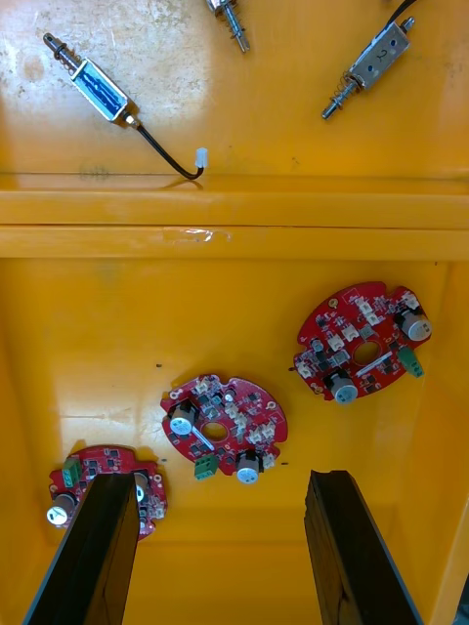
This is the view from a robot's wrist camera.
Prompt: Is it more than 43 centimeters from the camera to the surface at (362, 432)?
Response: no

Prompt: What's the distance from my viewpoint to the round red circuit board at (225, 427) (centimetres)?
Response: 27.9 centimeters

Prompt: Measure how far the round red circuit board at (225, 427) and the surface at (279, 334) are from each other. Measure in centimetres.
Response: 8.0 centimeters

Prompt: Depth to the surface at (405, 364), please. Measure in centimetres.
Response: 26.0 centimeters

